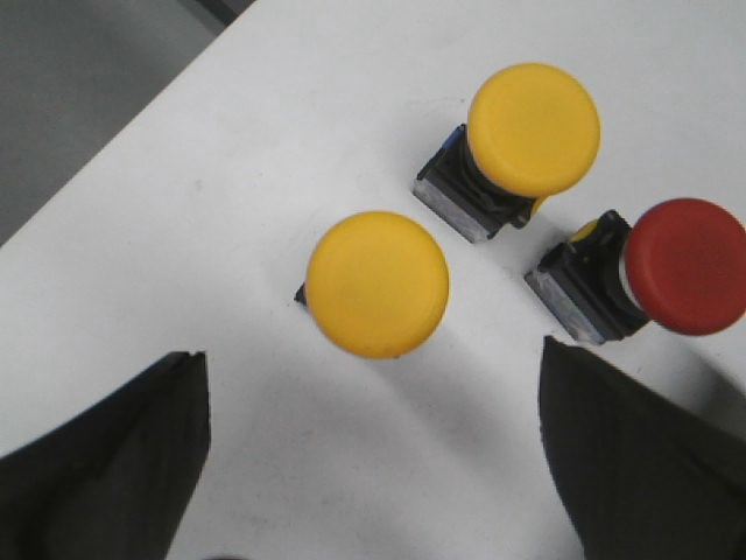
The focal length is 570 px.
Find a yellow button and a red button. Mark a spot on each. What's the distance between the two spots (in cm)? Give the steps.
Yellow button: at (377, 279), depth ≈ 14.8 cm
Red button: at (684, 253), depth ≈ 15.9 cm
Difference in the image plane ≈ 8.5 cm
Depth difference = 15.9 - 14.8 = 1.1 cm
Straight-line distance = √(difference in the image plane² + depth difference²) = √(8.5² + 1.1²) = 8.6 cm
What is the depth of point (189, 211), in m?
0.218
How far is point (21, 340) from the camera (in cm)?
20.6
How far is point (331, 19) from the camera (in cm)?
23.8
